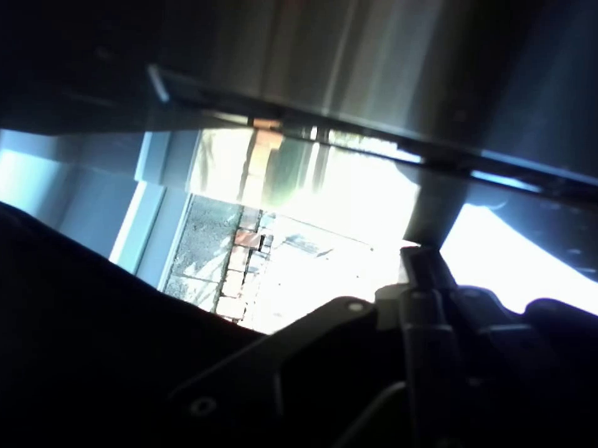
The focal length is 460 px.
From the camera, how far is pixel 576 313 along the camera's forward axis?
0.366 ft

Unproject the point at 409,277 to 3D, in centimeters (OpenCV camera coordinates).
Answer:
(3.5, 1.7, 14.3)

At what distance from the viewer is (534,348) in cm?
9.3

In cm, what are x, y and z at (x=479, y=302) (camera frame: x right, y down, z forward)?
(4.9, 2.1, 12.1)

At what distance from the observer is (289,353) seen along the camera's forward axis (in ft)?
0.331

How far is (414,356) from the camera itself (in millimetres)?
92

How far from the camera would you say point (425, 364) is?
0.089 m

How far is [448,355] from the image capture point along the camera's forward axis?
91mm

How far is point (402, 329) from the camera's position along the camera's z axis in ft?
0.348

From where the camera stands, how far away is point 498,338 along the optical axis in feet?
0.316

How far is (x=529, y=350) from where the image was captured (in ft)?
0.301
